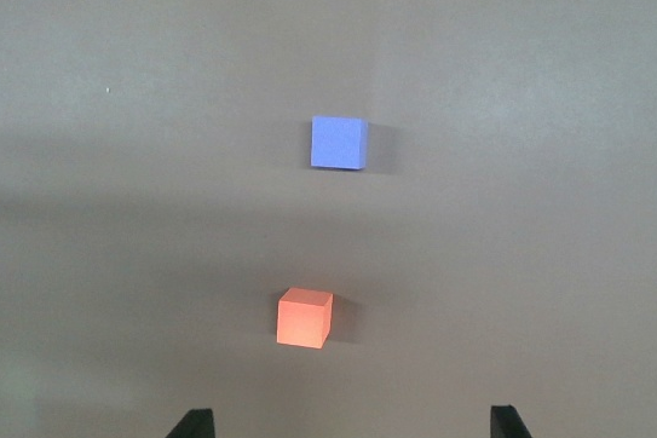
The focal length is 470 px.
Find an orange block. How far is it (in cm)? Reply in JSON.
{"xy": [304, 309], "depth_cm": 61.9}
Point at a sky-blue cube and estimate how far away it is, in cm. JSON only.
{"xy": [339, 139], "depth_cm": 57.1}
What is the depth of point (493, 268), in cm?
64.3
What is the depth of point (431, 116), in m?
0.611
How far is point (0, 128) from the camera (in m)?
0.679
